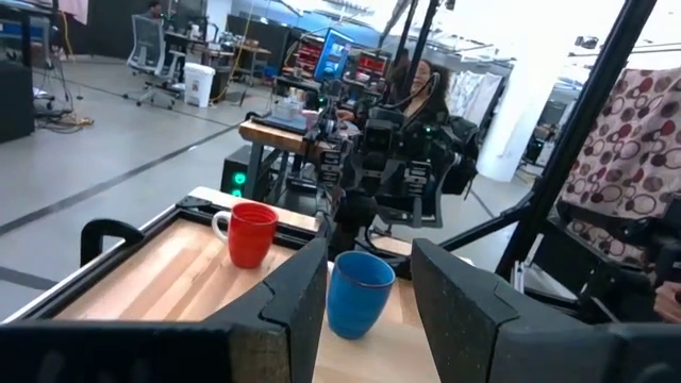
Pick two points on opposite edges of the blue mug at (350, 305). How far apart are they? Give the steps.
Real size ≈ 12.2 cm
Opposite edges: (340, 335), (370, 254)
Apparent size = √((370 − 340)² + (335 − 254)²) = 86 px
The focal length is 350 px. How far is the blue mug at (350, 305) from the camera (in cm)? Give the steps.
Distance = focal length × real size ÷ apparent size = 350 × 12.2 ÷ 86 = 49.7 cm
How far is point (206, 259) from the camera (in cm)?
64.9
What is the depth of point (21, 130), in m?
2.882
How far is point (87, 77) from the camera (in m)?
5.085
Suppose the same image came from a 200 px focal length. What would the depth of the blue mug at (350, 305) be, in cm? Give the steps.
Distance = focal length × real size ÷ apparent size = 200 × 12.2 ÷ 86 = 28.4 cm
